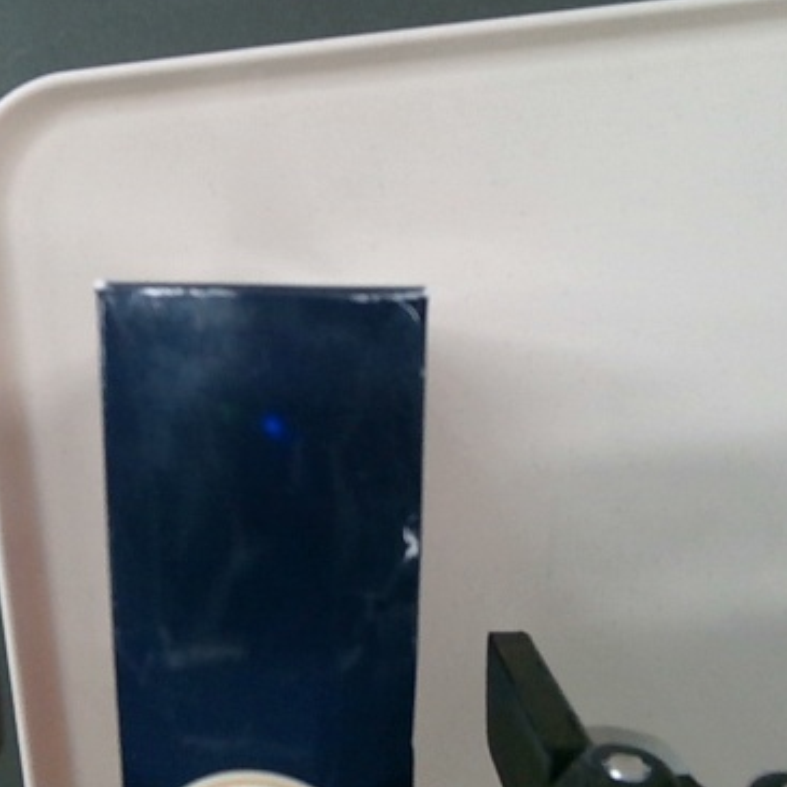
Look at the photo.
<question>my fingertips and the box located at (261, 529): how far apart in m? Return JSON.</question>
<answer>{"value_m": 0.029}</answer>
